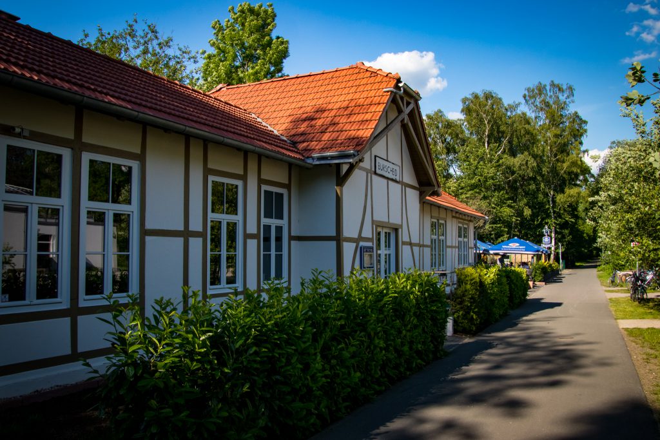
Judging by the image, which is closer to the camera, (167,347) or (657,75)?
(167,347)

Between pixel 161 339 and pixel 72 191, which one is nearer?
pixel 161 339

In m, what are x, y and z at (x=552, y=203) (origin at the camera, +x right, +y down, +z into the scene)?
(23.40, -1.69, 56.00)

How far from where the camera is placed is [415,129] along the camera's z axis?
1639cm

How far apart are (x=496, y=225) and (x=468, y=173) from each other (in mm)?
5695

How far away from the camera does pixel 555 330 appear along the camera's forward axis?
1420 centimetres

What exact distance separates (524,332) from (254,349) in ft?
36.1

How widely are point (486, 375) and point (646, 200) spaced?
9017mm

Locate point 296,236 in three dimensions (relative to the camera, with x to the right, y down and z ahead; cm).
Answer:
(-75, 37, 1208)

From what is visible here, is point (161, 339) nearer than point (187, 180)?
Yes

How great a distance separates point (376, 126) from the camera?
12.2 meters

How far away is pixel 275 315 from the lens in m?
5.12

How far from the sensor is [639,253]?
14711 millimetres

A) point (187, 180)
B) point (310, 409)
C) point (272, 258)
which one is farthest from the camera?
point (272, 258)

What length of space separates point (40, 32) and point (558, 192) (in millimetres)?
54220

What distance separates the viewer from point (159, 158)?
27.5 feet

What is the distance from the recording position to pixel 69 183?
22.9 feet

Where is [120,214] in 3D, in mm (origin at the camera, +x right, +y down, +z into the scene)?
(-3044, -84, 7754)

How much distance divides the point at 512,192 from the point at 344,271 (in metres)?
44.9

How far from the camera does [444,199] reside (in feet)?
76.3

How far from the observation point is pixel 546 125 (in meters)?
52.4

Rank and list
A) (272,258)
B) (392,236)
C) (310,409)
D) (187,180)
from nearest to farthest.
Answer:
(310,409) → (187,180) → (272,258) → (392,236)

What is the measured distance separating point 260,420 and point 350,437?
1.36m
